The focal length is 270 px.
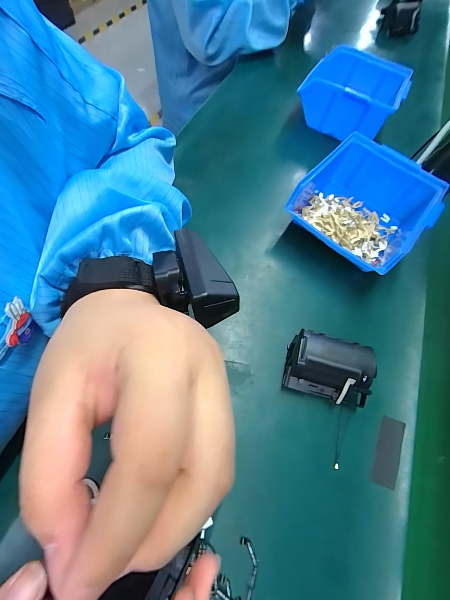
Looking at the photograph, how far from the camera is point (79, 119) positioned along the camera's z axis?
184 mm

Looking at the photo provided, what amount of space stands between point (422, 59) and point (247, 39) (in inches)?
13.61

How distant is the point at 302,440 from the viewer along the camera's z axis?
23.7 cm

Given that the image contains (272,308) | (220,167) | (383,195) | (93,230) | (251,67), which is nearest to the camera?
(93,230)

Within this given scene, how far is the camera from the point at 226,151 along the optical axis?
37.9cm

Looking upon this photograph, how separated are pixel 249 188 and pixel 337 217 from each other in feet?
0.40

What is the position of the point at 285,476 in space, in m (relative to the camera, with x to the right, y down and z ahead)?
(0.049, 0.142, 0.225)

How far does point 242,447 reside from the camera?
230mm

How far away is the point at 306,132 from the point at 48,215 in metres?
0.39

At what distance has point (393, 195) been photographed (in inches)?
12.48

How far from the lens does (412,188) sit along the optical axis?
299 mm

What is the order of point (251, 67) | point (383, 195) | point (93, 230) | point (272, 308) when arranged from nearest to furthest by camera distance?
1. point (93, 230)
2. point (272, 308)
3. point (383, 195)
4. point (251, 67)

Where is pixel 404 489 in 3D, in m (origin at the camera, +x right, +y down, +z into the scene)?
(0.142, 0.149, 0.220)

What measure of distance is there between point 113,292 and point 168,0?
0.59 metres

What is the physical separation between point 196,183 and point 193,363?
0.960 ft

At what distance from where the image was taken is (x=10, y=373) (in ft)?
0.54

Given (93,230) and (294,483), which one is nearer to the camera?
(93,230)

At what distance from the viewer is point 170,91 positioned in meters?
0.63

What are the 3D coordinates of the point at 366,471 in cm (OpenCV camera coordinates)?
(11.6, 14.0, 22.7)

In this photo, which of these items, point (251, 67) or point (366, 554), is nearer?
point (366, 554)

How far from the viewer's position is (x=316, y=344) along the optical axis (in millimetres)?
231

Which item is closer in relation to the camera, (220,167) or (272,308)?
(272,308)

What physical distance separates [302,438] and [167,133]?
317 mm
